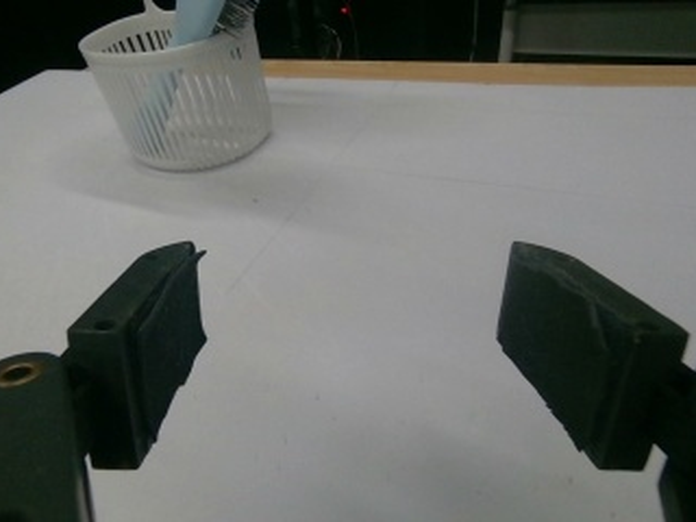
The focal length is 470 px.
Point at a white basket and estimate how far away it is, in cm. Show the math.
Position in the image: (185, 94)
Edge pixels: (117, 117), (257, 47)
Size in pixels = sqrt((257 - 117)^2 + (117 - 47)^2) = 157 px
True size ≈ 11.6 cm
Distance from the camera = focal length * true size / size in pixels = 470 * 11.6 / 157 = 34.7 cm
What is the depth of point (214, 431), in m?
0.200
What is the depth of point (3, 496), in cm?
4.7
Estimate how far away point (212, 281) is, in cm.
27.1
